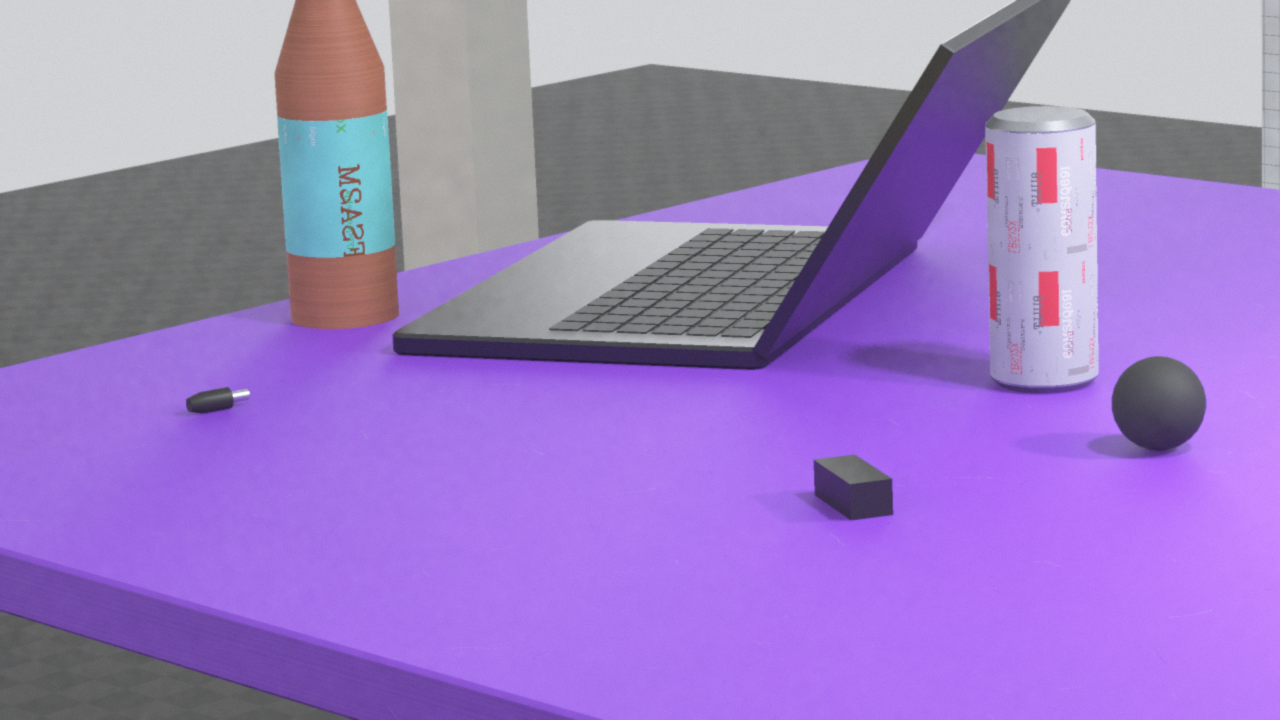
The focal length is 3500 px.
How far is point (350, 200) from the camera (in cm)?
189.5
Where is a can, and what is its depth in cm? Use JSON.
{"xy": [1042, 249], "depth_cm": 168.4}
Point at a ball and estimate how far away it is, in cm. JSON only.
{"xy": [1158, 403], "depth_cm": 157.1}
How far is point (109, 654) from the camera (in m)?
3.923
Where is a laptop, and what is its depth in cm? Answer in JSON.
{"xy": [744, 267], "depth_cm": 196.4}
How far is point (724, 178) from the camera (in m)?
6.585
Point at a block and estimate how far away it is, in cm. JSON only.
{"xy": [853, 487], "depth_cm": 150.2}
